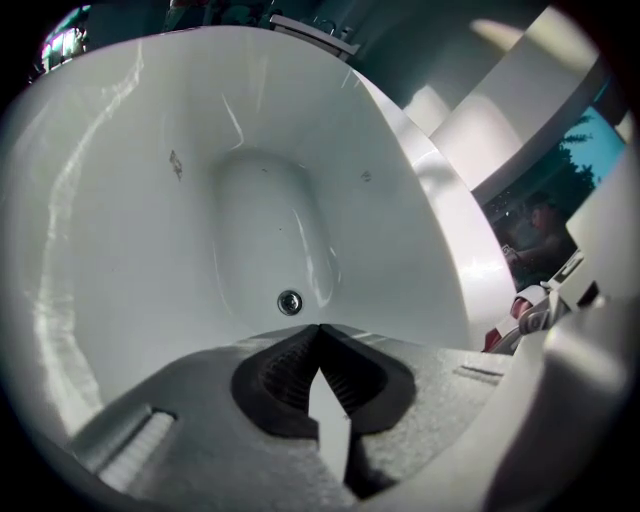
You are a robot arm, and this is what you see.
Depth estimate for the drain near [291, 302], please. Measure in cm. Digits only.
39.8
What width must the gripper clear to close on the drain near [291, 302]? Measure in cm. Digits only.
6.8
